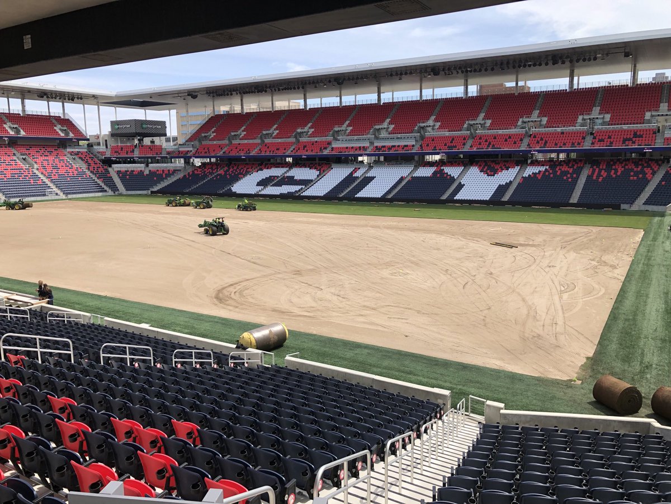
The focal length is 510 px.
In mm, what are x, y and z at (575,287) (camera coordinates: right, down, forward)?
(11317, 1677, 24031)

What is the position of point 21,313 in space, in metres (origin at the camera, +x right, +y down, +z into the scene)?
(-12.33, 2.40, 19.98)

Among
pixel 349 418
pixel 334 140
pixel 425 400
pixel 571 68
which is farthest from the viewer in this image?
pixel 334 140

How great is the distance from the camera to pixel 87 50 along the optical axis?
6020 millimetres

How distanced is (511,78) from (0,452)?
72.2 m

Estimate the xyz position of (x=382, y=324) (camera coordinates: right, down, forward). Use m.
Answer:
(1.85, 2.83, 19.89)

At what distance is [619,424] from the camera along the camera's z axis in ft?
38.2

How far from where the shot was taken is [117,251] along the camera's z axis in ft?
112

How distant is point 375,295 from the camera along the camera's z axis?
2356 cm

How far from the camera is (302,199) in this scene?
230ft

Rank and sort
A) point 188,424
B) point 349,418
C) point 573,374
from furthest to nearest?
point 573,374 > point 349,418 > point 188,424

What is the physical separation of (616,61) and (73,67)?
6447 centimetres

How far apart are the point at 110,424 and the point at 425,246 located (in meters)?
27.6

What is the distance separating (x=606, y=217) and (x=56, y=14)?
4899 centimetres

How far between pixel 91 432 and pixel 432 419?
23.4 feet

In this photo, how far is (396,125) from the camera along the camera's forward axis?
73.0 m

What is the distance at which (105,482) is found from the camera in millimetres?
5898

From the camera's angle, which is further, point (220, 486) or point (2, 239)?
point (2, 239)

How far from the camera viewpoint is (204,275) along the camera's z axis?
27.6 m

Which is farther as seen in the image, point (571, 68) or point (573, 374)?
point (571, 68)

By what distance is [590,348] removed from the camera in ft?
56.9

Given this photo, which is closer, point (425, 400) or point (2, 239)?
point (425, 400)

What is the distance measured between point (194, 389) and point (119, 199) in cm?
6996
